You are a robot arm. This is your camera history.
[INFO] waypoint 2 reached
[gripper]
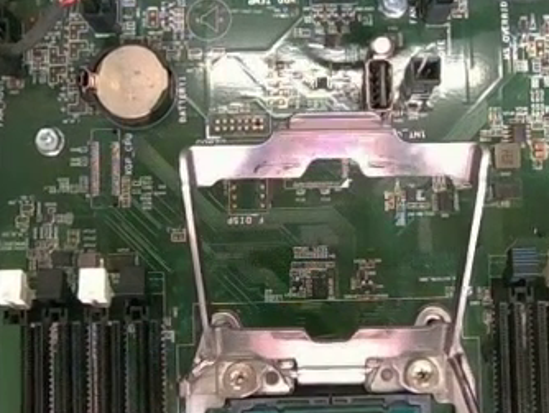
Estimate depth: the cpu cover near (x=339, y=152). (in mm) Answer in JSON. {"value_mm": 177}
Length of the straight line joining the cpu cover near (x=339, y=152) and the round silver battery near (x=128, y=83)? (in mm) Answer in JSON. {"value_mm": 59}
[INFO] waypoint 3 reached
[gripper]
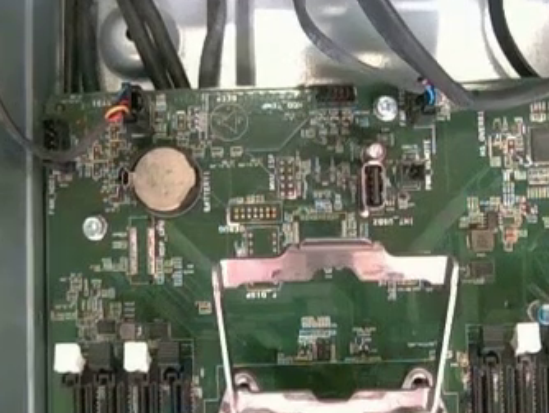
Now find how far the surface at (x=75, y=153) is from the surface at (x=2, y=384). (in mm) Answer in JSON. {"value_mm": 70}
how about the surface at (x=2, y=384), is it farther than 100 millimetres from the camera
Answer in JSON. {"value": true}
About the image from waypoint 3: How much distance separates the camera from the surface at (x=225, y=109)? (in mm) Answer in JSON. {"value_mm": 215}
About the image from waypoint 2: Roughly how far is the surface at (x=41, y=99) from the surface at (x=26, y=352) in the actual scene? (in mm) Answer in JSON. {"value_mm": 69}
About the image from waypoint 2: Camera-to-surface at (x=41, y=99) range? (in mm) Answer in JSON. {"value_mm": 183}
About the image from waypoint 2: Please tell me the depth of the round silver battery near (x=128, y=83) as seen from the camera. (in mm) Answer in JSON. {"value_mm": 177}
